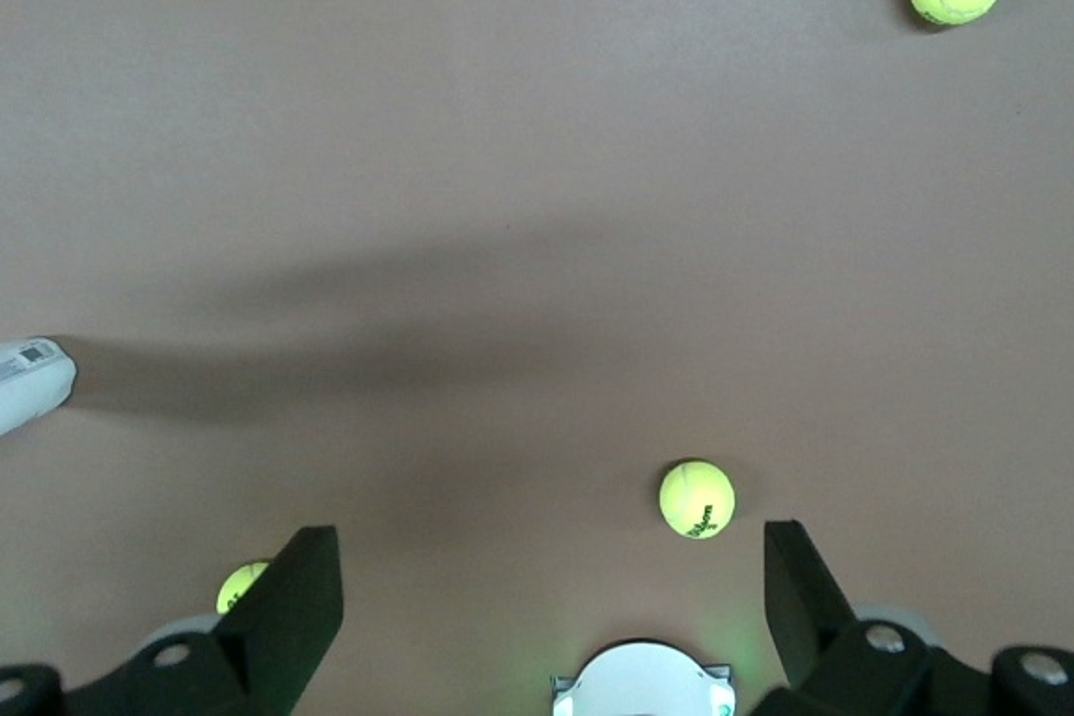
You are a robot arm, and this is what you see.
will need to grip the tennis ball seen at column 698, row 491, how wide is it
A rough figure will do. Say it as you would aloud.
sixty-five millimetres
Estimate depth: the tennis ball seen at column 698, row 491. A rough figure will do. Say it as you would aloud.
six hundred forty millimetres
